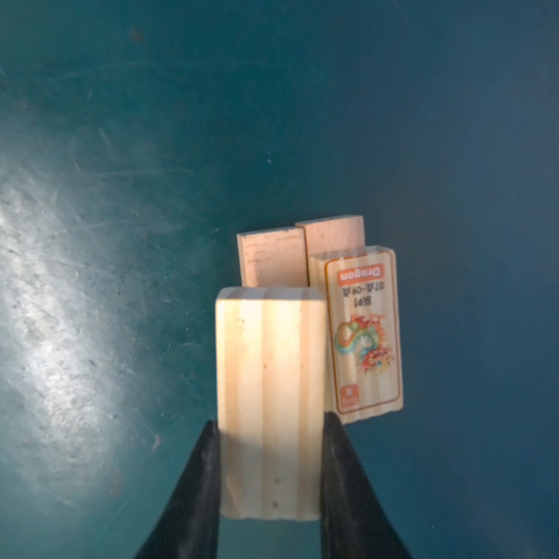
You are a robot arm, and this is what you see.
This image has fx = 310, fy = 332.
> Applying a synthetic depth-of-field filter focused right near the lens, which would lose less detail, the gripped pale plank at pixel (x=269, y=402) or the dragon-printed plank at pixel (x=366, y=333)?
[A] the dragon-printed plank
[B] the gripped pale plank
B
> Suppose the picture is reflected across a vertical line. Would the dragon-printed plank at pixel (x=366, y=333) then sit to the right or left of the gripped pale plank at pixel (x=269, y=402)?
[A] right
[B] left
B
> If this photo were mirrored by mistake, on which side of the dragon-printed plank at pixel (x=366, y=333) would the gripped pale plank at pixel (x=269, y=402) appear, left or right?
[A] right
[B] left
A
> A rope from the camera is just long enough to reach the dragon-printed plank at pixel (x=366, y=333). Would it reach the gripped pale plank at pixel (x=269, y=402) too?
[A] no
[B] yes
B
